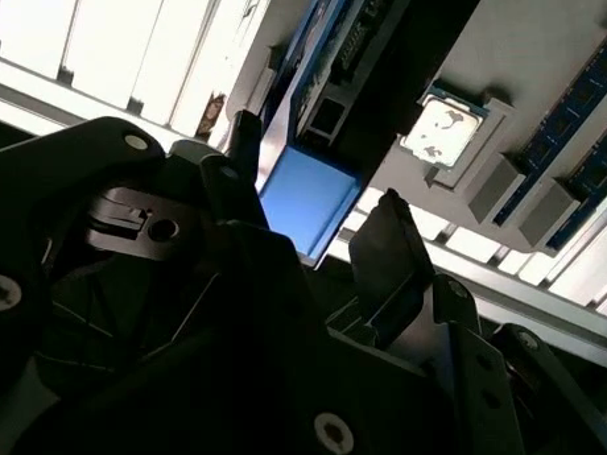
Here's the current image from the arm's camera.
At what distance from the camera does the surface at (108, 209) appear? 9.7cm
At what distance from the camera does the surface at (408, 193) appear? 30.3cm
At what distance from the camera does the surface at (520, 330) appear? 12.3cm
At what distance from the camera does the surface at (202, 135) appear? 29.2cm
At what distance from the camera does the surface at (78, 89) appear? 27.5cm
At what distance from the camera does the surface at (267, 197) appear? 12.8cm
